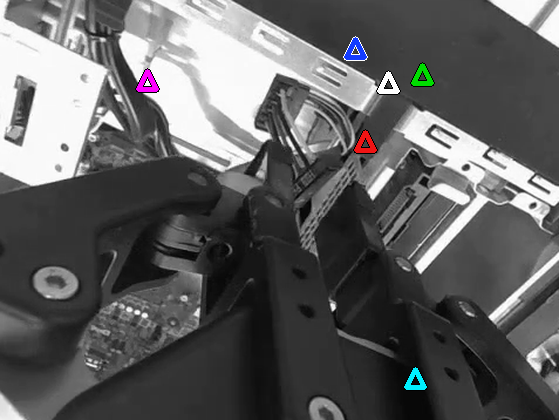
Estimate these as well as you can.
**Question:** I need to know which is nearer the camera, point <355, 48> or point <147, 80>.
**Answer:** I'd say point <355, 48>.

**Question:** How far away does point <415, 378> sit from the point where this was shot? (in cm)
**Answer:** About 8.3 centimetres from the camera.

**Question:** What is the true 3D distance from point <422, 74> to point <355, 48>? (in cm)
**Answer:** Close to 2.3 centimetres.

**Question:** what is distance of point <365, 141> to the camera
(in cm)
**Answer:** Maybe 16.5 centimetres.

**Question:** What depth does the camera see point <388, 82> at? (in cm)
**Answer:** Maybe 15.1 centimetres.

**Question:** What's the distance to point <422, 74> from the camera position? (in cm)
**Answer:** Close to 14.9 centimetres.

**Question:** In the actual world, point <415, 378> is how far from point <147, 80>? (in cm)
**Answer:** Approximately 29.8 centimetres.

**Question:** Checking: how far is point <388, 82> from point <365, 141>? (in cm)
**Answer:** About 2.3 centimetres, straight-line.

